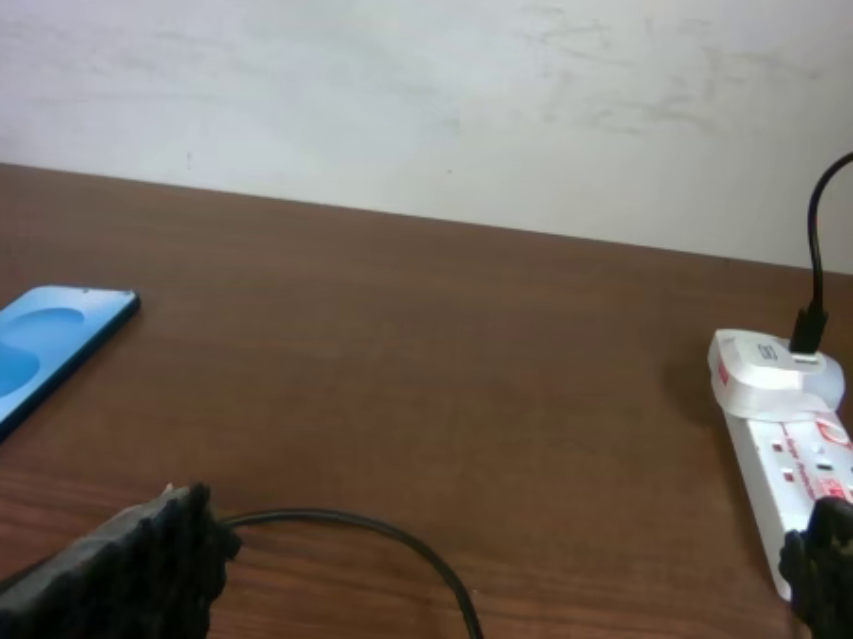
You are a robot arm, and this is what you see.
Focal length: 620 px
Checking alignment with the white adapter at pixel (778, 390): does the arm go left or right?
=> With the gripper as reference, the white adapter at pixel (778, 390) sits to the right.
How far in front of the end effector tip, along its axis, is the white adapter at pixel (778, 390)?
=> The remaining forward travel before the fingers are even with the white adapter at pixel (778, 390) is 22.1 centimetres.
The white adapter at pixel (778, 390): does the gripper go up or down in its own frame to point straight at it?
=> In the tool frame, the vertical direction toward the white adapter at pixel (778, 390) is down.
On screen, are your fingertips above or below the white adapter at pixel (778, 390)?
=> The fingertips appear below the white adapter at pixel (778, 390) in the photo.
